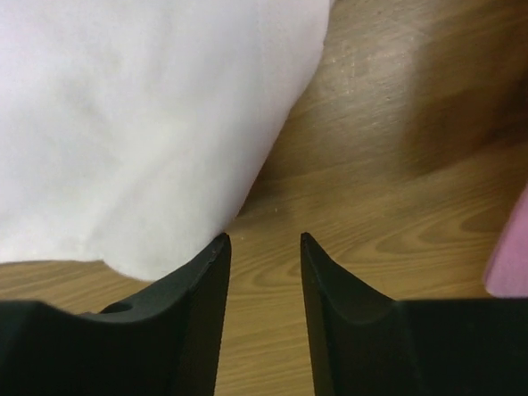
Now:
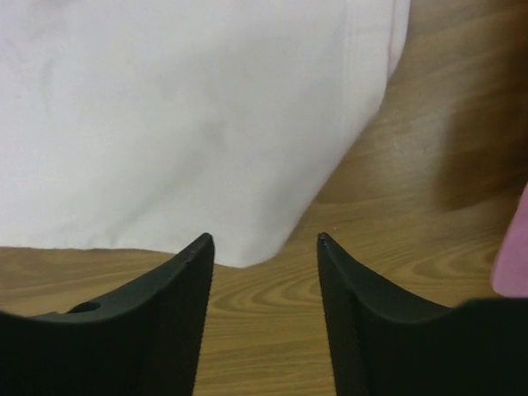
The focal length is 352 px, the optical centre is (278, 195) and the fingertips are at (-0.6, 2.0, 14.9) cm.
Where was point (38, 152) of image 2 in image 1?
out of view
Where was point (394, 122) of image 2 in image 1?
[345, 61]
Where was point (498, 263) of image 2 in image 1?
[496, 261]
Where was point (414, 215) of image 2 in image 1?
[376, 185]
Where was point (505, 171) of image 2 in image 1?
[494, 120]
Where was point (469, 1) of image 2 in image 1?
out of view
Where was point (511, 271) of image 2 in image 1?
[517, 272]
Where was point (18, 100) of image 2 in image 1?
out of view
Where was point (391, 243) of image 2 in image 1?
[349, 221]
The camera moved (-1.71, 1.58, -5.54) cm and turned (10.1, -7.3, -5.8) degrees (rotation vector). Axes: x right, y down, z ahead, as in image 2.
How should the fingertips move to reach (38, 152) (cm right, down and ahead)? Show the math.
In image 1: out of view, so can't triangulate
Depth by eye ≈ 21.4 cm
Right of the camera ≈ -14.8 cm
Down from the camera ≈ -2.6 cm
Offset = (right, down, depth) - fingertips = (-14.8, -2.6, 21.4) - (-0.6, 2.0, 14.9) = (-14.2, -4.6, 6.5) cm
Would the fingertips close on that exact spot? no
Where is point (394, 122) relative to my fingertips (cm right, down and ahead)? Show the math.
In image 1: (345, 61)
Lens distortion: small
Without the rotation = (345, 61) rotated by (-10.1, 7.3, 5.8) degrees = (399, 134)
Shift in y = 134 - 122 = 12 px
Pixels from centre = 134 - 195 = -61 px
Depth = (focal length × move down - pixels from centre × move ahead) / shift = (352 × 1.58 - (-61) × (-5.54)) / 12 = (556.16 - 337.94) / 12 = 218.22 / 12 = 18.2 cm
Right of the camera = (x - centre x) × depth / focal length = (394 - 278) × 18.2 / 352 = 6.0 cm
Down from the camera = (y - centre y) × depth / focal length = (122 - 195) × 18.2 / 352 = -3.8 cm
Offset = (right, down, depth) - fingertips = (6.0, -3.8, 18.2) - (-0.6, 2.0, 14.9) = (6.6, -5.8, 3.3) cm
Would the fingertips close on that exact spot? no
